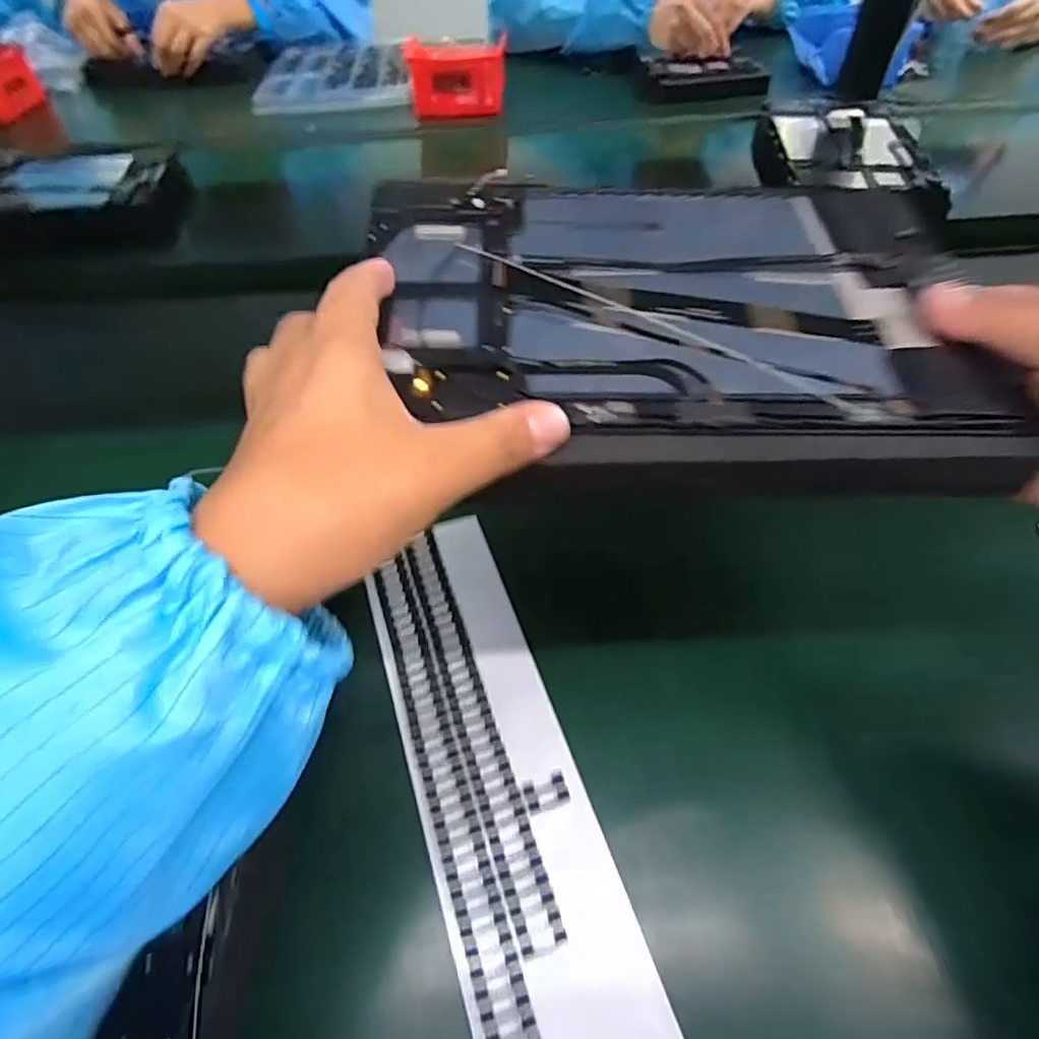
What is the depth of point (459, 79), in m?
0.757
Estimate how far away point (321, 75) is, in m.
0.870
